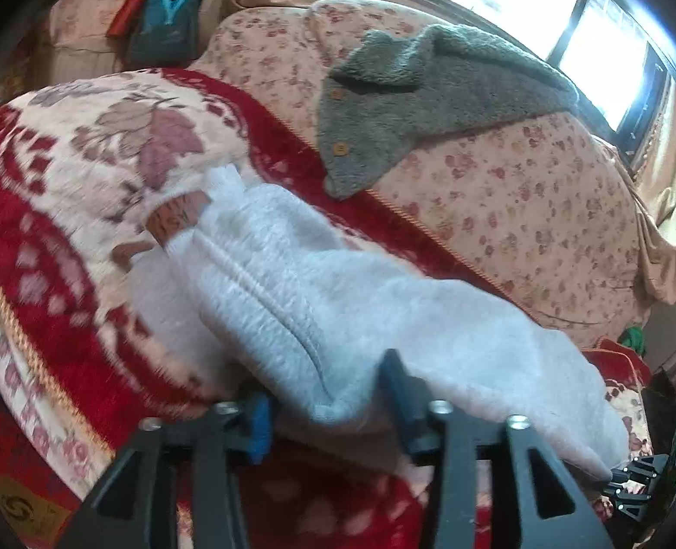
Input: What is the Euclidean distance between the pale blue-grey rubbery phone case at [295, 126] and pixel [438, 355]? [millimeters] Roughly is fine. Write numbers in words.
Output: Not visible.
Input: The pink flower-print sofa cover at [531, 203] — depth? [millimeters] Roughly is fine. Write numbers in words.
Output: Four hundred forty-nine millimetres.
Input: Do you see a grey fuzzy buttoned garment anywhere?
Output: Yes.
